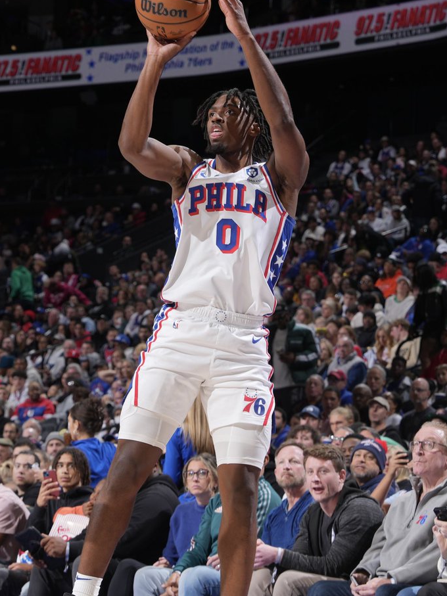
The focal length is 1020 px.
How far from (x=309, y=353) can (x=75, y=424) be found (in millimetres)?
3578

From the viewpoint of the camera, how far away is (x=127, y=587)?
6.98 metres

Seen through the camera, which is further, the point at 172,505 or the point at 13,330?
the point at 13,330

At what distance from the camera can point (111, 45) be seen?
2601cm

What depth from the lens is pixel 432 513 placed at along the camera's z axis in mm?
5977

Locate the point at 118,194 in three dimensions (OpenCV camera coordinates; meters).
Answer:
(-2.63, -2.60, 25.69)

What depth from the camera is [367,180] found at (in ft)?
63.8

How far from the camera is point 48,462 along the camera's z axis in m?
9.36

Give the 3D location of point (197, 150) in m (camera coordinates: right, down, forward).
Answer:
(-0.69, -3.93, 27.23)

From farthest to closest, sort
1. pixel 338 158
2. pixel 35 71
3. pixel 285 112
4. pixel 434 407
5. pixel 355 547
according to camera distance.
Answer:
pixel 35 71, pixel 338 158, pixel 434 407, pixel 355 547, pixel 285 112

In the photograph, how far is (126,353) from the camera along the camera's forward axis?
45.7 feet

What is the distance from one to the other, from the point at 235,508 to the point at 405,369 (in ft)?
23.6

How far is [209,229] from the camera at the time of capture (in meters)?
3.83

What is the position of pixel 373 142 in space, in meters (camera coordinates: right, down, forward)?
(3.56, -3.67, 24.17)

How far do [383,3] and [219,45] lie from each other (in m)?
4.25

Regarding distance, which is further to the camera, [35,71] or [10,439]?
[35,71]

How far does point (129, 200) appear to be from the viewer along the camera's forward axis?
82.9ft

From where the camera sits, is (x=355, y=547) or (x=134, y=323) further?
(x=134, y=323)

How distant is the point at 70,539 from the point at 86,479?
48 centimetres

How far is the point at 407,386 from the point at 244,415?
6917mm

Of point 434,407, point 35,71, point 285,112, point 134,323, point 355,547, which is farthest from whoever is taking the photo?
point 35,71

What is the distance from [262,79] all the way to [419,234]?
12.2m

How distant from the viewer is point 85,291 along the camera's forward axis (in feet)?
68.2
